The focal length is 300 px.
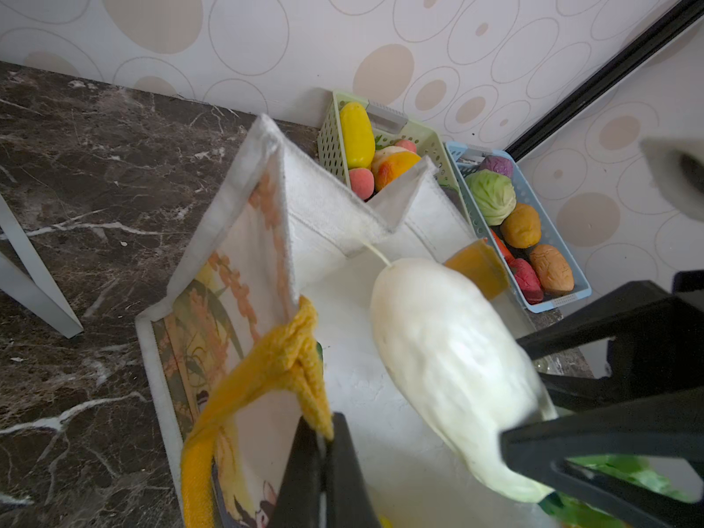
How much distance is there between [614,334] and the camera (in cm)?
14.6

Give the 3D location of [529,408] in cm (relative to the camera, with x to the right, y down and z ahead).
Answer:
(6.7, 5.1, 12.1)

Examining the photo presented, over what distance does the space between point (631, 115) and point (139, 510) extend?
91.2 centimetres

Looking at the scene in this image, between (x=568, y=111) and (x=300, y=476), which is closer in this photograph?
(x=300, y=476)

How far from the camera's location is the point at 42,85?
301 millimetres

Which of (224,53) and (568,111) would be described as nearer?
(224,53)

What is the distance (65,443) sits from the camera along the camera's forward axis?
203 millimetres

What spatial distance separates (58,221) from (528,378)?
15.33 inches

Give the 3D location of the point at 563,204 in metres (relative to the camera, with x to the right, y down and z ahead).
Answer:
(0.463, -0.124, 0.710)

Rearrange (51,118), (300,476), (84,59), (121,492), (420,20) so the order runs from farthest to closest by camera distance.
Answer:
(420,20) > (84,59) > (51,118) > (121,492) > (300,476)

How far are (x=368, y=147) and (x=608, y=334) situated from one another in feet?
1.08

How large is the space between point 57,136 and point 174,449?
1.088ft

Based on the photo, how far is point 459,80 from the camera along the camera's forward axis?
1.830ft

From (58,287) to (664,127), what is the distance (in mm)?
916

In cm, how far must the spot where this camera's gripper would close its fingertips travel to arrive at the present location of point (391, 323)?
4.7

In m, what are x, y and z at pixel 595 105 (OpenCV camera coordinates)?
(0.490, -0.302, 0.660)

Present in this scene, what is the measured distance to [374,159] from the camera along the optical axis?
43.4 cm

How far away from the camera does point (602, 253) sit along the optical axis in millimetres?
659

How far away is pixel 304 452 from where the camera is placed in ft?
0.24

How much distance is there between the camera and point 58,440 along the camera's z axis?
0.660 ft

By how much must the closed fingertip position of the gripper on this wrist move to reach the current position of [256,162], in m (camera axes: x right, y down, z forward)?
(-0.022, -0.085, 0.007)

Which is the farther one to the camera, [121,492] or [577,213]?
[577,213]

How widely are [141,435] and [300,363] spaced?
251 millimetres

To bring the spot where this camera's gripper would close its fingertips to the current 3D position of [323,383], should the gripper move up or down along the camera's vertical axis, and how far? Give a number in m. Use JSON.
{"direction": "up", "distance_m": 0.022}

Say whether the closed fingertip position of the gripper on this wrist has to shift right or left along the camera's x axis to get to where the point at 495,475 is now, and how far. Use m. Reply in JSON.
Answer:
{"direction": "right", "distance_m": 0.069}

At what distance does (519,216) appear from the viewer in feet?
1.90

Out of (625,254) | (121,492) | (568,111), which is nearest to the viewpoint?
(121,492)
